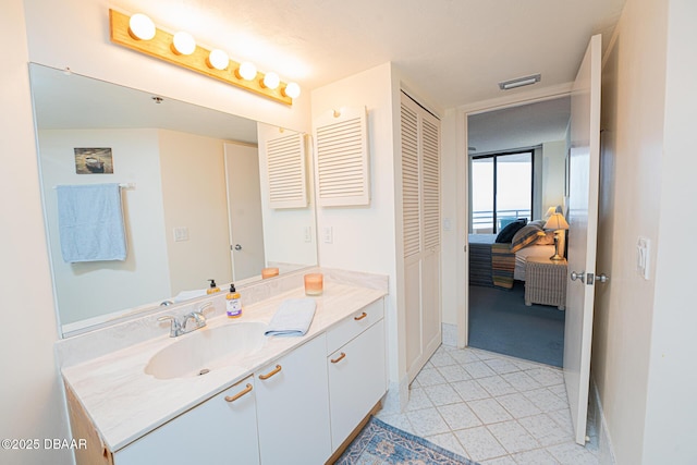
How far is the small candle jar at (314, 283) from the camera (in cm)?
180.2
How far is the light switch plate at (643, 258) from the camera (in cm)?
96.4
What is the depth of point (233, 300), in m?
1.458
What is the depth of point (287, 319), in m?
1.363
